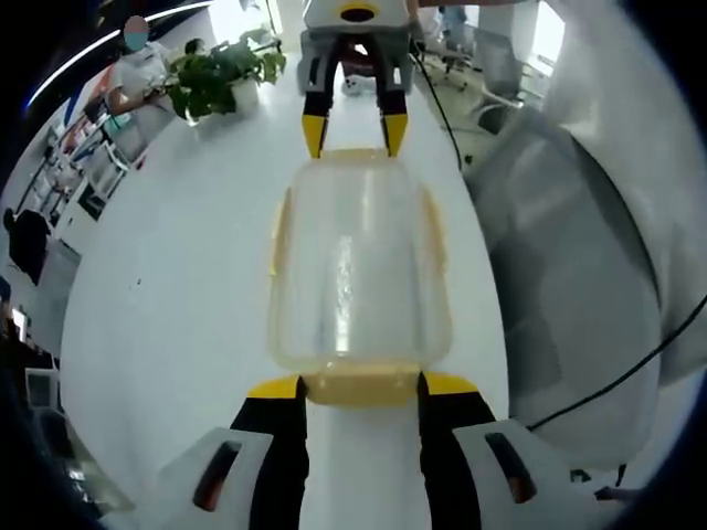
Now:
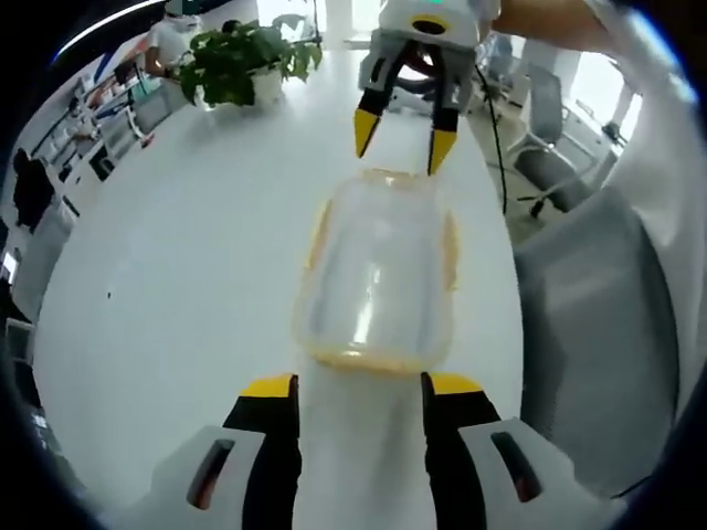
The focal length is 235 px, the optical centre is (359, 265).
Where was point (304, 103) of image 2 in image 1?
[278, 102]
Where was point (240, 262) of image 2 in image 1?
[253, 220]
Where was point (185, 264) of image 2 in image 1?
[207, 234]
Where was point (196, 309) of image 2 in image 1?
[222, 261]
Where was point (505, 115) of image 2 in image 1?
[468, 81]
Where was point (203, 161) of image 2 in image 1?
[203, 163]
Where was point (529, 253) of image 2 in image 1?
[476, 176]
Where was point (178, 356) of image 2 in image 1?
[210, 299]
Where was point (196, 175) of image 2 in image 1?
[199, 174]
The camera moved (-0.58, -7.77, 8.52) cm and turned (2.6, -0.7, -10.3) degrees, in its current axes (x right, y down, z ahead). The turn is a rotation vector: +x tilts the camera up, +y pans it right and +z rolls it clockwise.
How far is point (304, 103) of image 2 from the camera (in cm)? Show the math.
Same point in image 1: (278, 102)
Lens distortion: too large to triangulate
Estimated depth ≈ 49.1 cm
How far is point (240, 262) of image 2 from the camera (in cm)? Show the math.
Same point in image 1: (253, 220)
Lens distortion: too large to triangulate
Estimated depth ≈ 24.8 cm
